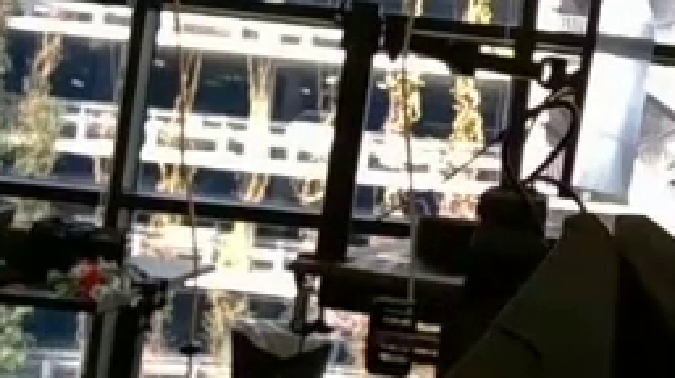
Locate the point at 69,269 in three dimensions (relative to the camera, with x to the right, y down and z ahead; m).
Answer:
(-0.628, 0.186, 2.246)

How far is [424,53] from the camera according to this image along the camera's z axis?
131.0cm

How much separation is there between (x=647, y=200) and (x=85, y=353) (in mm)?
2172

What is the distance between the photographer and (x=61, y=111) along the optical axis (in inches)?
140.63

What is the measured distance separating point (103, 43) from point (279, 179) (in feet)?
2.86

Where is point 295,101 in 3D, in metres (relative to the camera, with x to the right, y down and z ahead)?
(-0.153, -0.353, 3.462)

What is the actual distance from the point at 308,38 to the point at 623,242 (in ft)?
11.19

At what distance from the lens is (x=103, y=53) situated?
11.595 ft

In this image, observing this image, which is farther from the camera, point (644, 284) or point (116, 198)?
point (116, 198)

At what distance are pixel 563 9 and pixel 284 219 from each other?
1388 millimetres

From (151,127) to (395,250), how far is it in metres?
2.29

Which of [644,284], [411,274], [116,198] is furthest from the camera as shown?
[116,198]

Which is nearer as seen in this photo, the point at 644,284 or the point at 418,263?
the point at 644,284

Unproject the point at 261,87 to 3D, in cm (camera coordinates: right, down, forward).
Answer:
(-28.7, -40.6, 348.3)

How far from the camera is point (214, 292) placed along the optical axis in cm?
351.5

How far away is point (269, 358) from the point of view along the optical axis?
3096mm

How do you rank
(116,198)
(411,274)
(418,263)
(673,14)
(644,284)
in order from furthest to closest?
1. (116,198)
2. (673,14)
3. (418,263)
4. (411,274)
5. (644,284)

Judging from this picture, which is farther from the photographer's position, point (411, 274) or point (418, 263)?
point (418, 263)

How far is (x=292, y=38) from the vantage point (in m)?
3.45

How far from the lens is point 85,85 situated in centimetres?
355.3

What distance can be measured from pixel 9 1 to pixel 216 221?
1180 mm

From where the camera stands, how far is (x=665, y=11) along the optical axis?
3.26m

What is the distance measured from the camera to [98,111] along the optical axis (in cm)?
355.3
